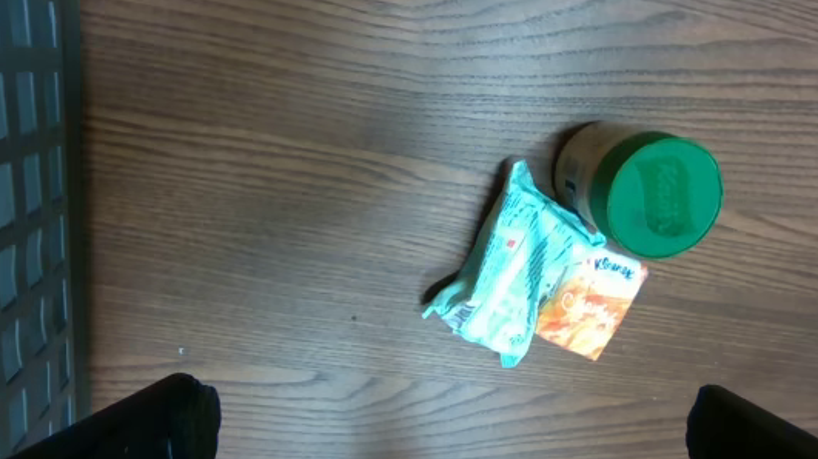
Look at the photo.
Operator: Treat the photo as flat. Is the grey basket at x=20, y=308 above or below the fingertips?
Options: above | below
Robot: above
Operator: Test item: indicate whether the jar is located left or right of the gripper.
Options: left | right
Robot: right
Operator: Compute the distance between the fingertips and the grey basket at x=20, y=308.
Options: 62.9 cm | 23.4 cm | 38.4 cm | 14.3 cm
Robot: 23.4 cm
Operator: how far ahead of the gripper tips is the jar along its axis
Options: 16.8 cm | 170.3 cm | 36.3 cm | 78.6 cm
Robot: 16.8 cm
